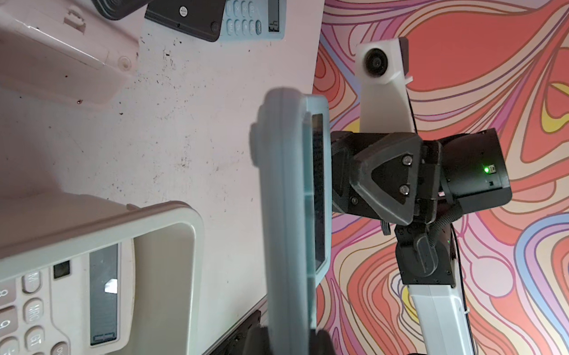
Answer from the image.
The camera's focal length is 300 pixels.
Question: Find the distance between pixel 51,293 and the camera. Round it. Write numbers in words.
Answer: Twenty-four centimetres

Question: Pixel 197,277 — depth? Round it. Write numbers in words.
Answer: Twenty-six centimetres

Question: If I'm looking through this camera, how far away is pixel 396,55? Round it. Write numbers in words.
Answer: Twenty-four centimetres

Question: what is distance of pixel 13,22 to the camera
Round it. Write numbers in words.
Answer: Twenty-one centimetres

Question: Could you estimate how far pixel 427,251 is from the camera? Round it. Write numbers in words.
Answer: Thirty centimetres

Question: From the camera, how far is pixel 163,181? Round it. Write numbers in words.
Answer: Forty centimetres

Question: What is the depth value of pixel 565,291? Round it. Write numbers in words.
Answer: Fifty-eight centimetres

